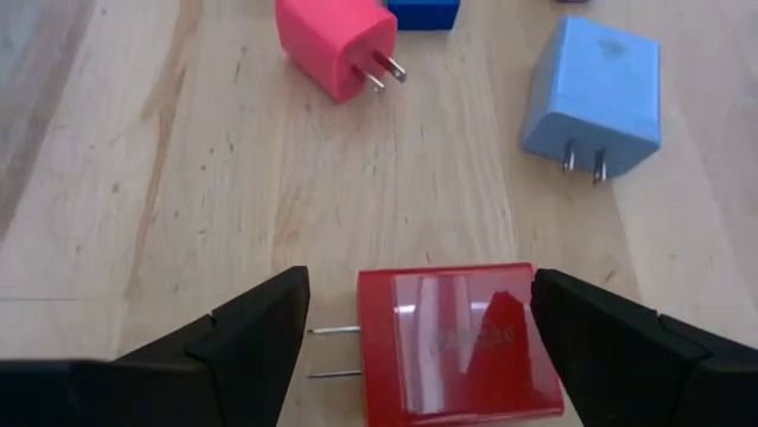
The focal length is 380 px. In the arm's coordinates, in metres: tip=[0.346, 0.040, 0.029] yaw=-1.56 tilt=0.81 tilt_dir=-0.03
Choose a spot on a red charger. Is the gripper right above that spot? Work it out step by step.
Red charger: at (460, 339)
Going straight down, the gripper lands at: (413, 288)
Error right in the image: about 0.013 m
Error up in the image: about -0.016 m
Image right, in the arm's axes = (cos(yaw), sin(yaw)) = (cos(-1.56), sin(-1.56)) = (0.011, -1.000)
Image up, in the arm's axes = (-sin(yaw), cos(yaw)) = (1.000, 0.011)
Move = error right * image right + error up * image up = 0.013 * (0.011, -1.000) + (-0.016) * (1.000, 0.011) = (-0.016, -0.013) m
New position = tip + move = (0.346, 0.040) + (-0.016, -0.013) = (0.330, 0.027) m
Distance to move = sqrt((-0.016)^2 + (-0.013)^2) = 0.021 m
Lined up (within 0.02 m)? 0.021 >= 0.02, so no
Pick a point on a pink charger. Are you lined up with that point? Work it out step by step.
Pink charger: at (334, 43)
Going straight down, the gripper lands at: (413, 288)
Error right in the image: about -0.028 m
Error up in the image: about 0.087 m
Image right, in the arm's axes = (cos(yaw), sin(yaw)) = (cos(-1.56), sin(-1.56)) = (0.011, -1.000)
Image up, in the arm's axes = (-sin(yaw), cos(yaw)) = (1.000, 0.011)
Move = error right * image right + error up * image up = -0.028 * (0.011, -1.000) + 0.087 * (1.000, 0.011) = (0.087, 0.029) m
New position = tip + move = (0.346, 0.040) + (0.087, 0.029) = (0.433, 0.069) m
Distance to move = sqrt(0.087^2 + 0.029^2) = 0.092 m
Lined up (within 0.02 m)? 0.092 >= 0.02, so no
